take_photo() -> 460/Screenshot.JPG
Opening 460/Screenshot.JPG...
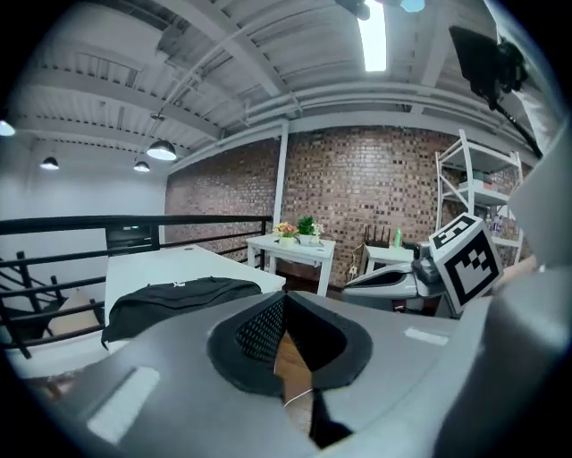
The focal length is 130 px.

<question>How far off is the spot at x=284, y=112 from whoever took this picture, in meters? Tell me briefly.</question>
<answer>It's roughly 1.67 metres from the lens.</answer>
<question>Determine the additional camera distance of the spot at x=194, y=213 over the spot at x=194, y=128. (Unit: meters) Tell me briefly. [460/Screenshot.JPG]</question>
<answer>It's 1.25 metres deeper.</answer>
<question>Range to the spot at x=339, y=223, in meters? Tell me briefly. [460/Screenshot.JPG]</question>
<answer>I'd say 1.71 metres.</answer>
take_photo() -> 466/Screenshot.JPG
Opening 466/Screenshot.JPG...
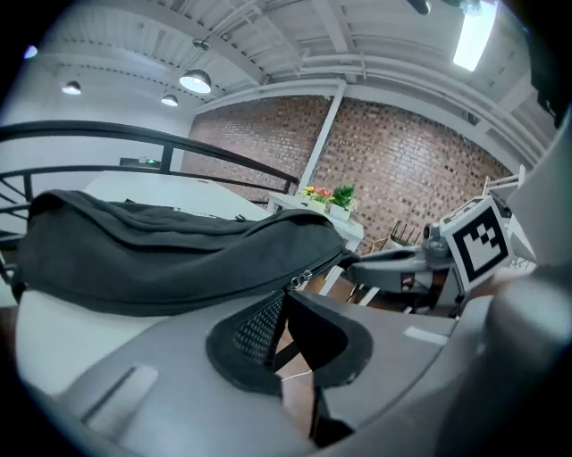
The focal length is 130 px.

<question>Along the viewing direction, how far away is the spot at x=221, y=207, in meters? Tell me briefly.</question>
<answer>Somewhere near 0.40 metres.</answer>
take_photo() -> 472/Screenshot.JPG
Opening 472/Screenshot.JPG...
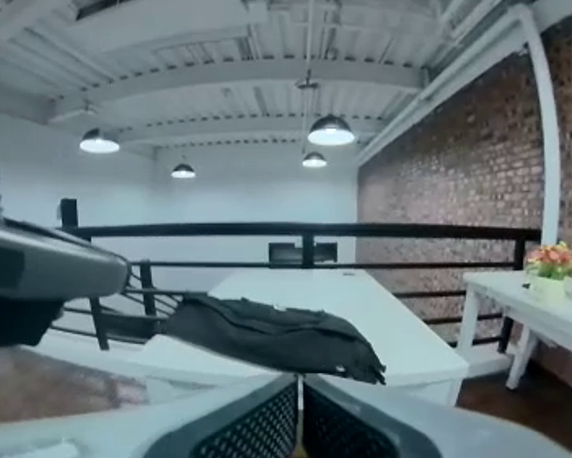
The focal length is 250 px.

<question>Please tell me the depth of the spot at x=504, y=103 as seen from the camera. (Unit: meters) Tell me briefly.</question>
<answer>Approximately 1.49 metres.</answer>
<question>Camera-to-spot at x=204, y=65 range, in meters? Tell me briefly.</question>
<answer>Approximately 2.79 metres.</answer>
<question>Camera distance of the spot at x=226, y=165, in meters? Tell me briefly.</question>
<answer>Its depth is about 5.66 metres.</answer>
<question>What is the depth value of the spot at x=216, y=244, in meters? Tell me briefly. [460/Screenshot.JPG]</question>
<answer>Its depth is about 2.90 metres.</answer>
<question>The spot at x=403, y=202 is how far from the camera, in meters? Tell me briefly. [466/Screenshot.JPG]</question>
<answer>Somewhere near 1.23 metres.</answer>
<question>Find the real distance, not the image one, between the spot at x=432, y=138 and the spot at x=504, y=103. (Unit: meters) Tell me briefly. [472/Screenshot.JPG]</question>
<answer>Somewhere around 1.26 metres.</answer>
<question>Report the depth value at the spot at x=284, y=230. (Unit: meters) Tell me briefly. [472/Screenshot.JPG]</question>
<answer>Somewhere near 1.25 metres.</answer>
